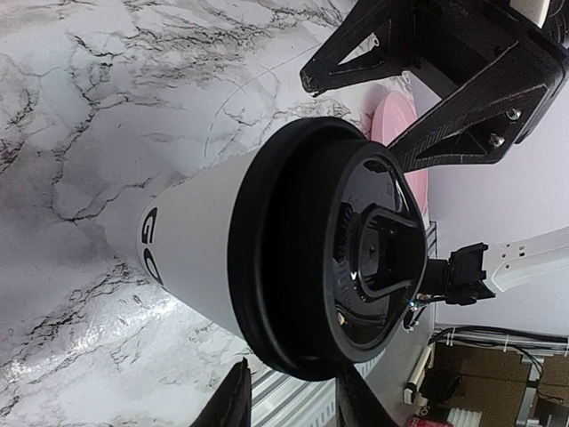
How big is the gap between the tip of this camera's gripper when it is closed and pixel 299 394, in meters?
0.20

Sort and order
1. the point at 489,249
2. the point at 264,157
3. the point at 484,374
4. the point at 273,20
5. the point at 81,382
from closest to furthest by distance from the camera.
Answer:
the point at 264,157, the point at 81,382, the point at 273,20, the point at 489,249, the point at 484,374

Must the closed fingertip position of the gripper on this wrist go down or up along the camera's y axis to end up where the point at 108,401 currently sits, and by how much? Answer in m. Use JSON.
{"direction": "down", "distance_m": 0.049}

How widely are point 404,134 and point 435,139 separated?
1.3cm

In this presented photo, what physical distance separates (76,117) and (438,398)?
818 mm

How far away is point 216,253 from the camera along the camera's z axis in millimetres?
74

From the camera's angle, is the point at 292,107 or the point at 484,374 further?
the point at 484,374

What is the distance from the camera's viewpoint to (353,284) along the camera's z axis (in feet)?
0.27

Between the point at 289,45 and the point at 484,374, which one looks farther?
the point at 484,374

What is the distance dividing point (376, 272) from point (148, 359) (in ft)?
0.46

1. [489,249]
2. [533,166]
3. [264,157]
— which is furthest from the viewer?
[533,166]

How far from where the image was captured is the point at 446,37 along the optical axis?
0.12 metres

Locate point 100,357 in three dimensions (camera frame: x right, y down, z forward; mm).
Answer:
(-101, 74, 127)

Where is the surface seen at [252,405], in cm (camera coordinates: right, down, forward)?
(-3.1, 15.2, 21.2)

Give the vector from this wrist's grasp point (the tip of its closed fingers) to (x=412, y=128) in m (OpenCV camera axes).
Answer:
(0.045, -0.087, 0.010)

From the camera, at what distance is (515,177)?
50.6 centimetres

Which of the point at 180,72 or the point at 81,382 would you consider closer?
the point at 81,382

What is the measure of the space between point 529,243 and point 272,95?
14.81 inches

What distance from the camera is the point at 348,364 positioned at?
8.3cm

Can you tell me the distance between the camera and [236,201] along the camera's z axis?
0.07 meters

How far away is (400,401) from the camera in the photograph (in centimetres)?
50.7

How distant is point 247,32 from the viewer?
209 millimetres

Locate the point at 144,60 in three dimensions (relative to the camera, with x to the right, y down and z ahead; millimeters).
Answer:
(-87, -94, 147)

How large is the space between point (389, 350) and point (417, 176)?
11.47 inches

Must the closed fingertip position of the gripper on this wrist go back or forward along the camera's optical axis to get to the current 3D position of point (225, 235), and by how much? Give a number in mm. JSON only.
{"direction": "back", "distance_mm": 22}

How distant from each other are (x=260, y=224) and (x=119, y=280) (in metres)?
0.12

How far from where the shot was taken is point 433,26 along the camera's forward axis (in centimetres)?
12.1
